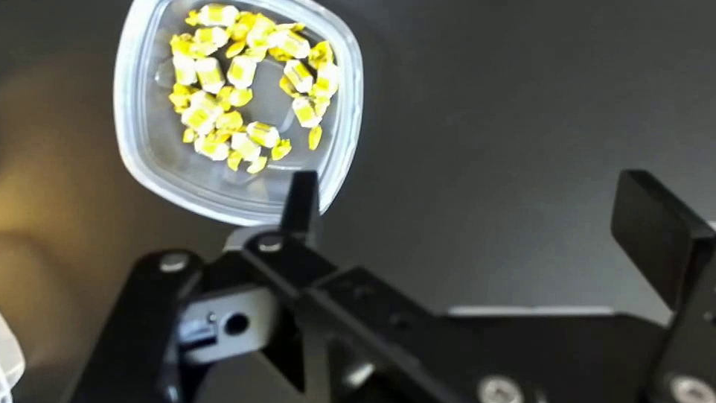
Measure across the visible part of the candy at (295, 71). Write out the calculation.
Real span: about 2.6 cm
Edge pixels: (288, 61), (309, 90)
Apparent span = sqrt((309 - 288)^2 + (90 - 61)^2) = 36 px
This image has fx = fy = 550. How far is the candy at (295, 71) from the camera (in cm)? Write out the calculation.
Distance from the camera = focal length * real span / apparent span = 550 * 2.6 / 36 = 39.7 cm
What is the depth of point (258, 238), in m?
0.117
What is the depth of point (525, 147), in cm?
40.5
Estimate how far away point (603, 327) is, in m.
0.093
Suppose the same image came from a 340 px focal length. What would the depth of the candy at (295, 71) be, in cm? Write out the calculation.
Distance from the camera = focal length * real span / apparent span = 340 * 2.6 / 36 = 24.6 cm
